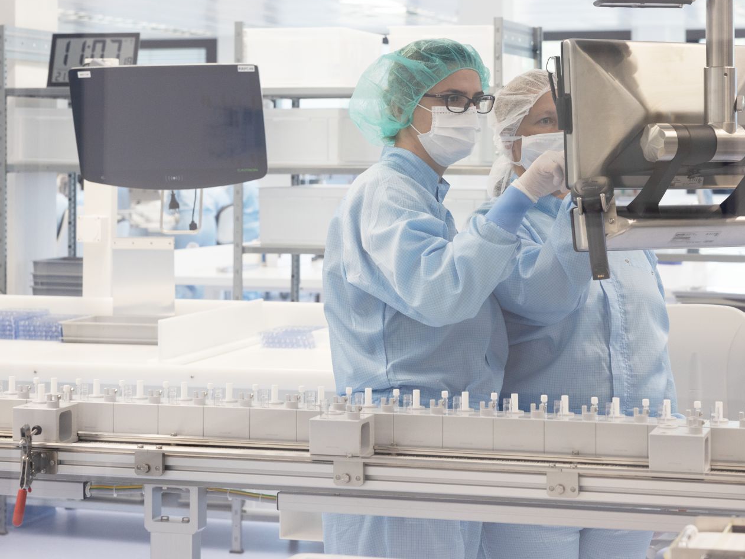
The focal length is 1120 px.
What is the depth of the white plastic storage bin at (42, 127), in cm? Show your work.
Edge pixels: (6, 131), (74, 131)
Physical size ≈ 28.3 cm
Apparent size = 74 - 6 = 68 px
Distance from the camera = focal length × physical size / apparent size = 1120 × 28.3 / 68 = 466.1 cm
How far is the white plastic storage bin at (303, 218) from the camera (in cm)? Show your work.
Edge pixels: (259, 193), (345, 193)
Physical size ≈ 36.0 cm
Apparent size = 345 - 259 = 86 px
Distance from the camera = focal length × physical size / apparent size = 1120 × 36.0 / 86 = 468.8 cm
